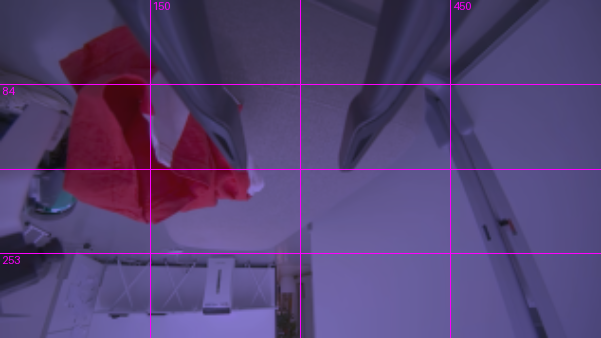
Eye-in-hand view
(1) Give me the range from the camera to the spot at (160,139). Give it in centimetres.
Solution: roughly 16.7 cm
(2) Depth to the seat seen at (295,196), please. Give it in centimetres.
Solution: roughly 57.3 cm
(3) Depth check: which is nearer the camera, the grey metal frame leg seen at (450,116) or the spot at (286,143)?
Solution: the spot at (286,143)
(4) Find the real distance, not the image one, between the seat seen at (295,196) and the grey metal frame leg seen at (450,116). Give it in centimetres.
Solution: roughly 48.4 cm
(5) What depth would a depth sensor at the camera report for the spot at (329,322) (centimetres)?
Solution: roughly 106.0 cm
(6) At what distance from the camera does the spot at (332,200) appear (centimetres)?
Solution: roughly 62.5 cm
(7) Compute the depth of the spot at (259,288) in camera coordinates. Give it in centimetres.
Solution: roughly 351.8 cm
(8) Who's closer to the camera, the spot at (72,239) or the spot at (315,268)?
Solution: the spot at (315,268)
